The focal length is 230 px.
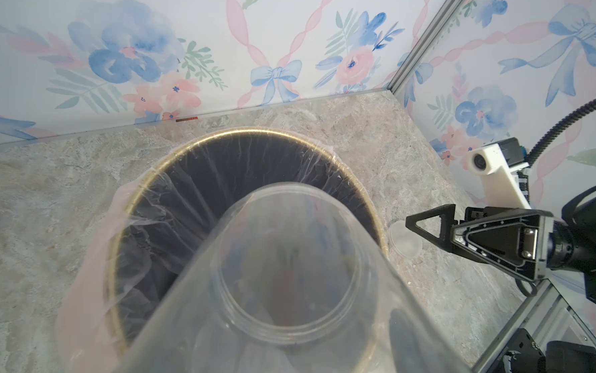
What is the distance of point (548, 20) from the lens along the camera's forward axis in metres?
0.505

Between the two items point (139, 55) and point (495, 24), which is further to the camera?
point (495, 24)

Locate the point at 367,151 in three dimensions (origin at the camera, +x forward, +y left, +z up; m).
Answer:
(0.639, -0.199, 0.093)

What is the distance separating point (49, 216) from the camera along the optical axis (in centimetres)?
36.9

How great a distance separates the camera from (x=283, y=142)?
23.7 cm

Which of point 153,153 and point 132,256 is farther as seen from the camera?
point 153,153

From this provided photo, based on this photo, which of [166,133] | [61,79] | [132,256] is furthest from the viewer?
[166,133]

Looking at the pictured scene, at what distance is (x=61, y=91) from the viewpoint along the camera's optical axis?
1.286 ft

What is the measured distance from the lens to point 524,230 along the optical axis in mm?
227

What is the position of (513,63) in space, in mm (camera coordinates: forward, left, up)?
(573, -557, 297)

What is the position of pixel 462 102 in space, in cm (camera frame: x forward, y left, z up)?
(69.8, -51.6, 24.6)

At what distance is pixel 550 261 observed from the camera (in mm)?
232

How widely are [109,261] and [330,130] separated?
1.862ft

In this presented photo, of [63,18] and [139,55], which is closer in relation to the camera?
[63,18]

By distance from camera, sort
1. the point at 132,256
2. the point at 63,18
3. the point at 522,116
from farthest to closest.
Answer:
1. the point at 522,116
2. the point at 63,18
3. the point at 132,256

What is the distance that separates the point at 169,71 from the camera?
0.448 metres

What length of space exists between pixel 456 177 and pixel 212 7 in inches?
32.62

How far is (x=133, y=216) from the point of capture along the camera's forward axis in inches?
6.41

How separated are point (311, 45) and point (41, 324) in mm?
679

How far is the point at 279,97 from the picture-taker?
64.1cm

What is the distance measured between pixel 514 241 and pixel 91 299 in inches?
14.39

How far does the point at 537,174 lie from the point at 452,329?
0.452 m

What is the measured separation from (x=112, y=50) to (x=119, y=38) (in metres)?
0.023
